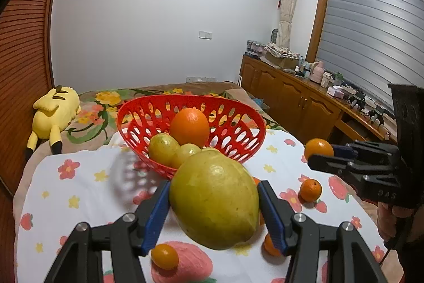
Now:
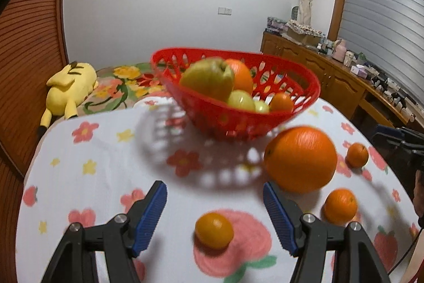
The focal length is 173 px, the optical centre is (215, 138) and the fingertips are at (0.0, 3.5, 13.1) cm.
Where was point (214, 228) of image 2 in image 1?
[163, 255]
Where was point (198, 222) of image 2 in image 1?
[152, 251]
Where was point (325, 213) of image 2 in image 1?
[265, 247]
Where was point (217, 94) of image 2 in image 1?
[166, 156]
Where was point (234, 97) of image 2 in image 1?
[184, 151]
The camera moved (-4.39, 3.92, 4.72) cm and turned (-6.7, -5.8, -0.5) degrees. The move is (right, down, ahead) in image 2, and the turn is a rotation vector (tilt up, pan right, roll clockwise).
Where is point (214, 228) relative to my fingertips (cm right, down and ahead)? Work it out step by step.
Same point in image 1: (163, 255)
Lens distortion: too large to triangulate
Depth ≈ 13.2 cm
Right of the camera ≈ -0.1 cm
Down from the camera ≈ 7.6 cm
From the fingertips = (right, down, depth) − fingertips = (-0.1, 7.6, 13.2) − (0.0, 3.5, 13.1) = (-0.1, 4.1, 0.1) cm
Would the fingertips close on that exact spot? no
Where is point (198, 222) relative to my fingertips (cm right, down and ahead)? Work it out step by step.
Same point in image 1: (152, 251)
Lens distortion: too large to triangulate
Depth ≈ 13.8 cm
Right of the camera ≈ -1.5 cm
Down from the camera ≈ 7.4 cm
From the fingertips = (right, down, depth) − fingertips = (-1.5, 7.4, 13.8) − (0.0, 3.5, 13.1) = (-1.5, 3.9, 0.7) cm
Would the fingertips close on that exact spot? no
